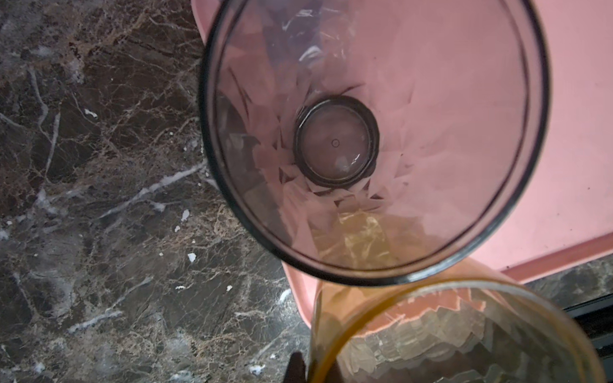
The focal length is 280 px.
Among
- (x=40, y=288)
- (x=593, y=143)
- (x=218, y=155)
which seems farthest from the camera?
(x=40, y=288)

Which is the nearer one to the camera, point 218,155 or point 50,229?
point 218,155

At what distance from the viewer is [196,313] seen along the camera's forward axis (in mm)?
225

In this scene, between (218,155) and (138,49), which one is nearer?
(218,155)

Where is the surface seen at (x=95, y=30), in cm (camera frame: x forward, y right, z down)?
(20.9, -15.0, -10.6)

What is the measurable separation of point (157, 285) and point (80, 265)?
0.06 metres

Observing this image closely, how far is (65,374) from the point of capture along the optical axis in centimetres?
23.3

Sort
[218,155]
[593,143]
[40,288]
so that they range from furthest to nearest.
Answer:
[40,288] > [593,143] > [218,155]

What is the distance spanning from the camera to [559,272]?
8.47 inches

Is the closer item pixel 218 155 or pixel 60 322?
pixel 218 155

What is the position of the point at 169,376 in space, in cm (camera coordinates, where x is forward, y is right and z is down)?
(23.0, -11.3, 14.3)

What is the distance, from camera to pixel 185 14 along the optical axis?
8.12 inches

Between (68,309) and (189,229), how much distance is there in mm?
119

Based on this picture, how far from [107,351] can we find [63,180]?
13.2 cm

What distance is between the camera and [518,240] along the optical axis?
0.21 m

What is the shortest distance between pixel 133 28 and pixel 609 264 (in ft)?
1.28

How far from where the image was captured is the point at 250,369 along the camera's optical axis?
0.23m

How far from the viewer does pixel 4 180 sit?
0.22 metres

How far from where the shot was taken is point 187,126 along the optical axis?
0.698 feet

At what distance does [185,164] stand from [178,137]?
1.9 centimetres

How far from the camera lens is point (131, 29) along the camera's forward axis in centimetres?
20.8

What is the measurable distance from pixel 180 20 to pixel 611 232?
1.136ft

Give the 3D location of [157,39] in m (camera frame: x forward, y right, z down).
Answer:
(0.208, -0.106, -0.100)
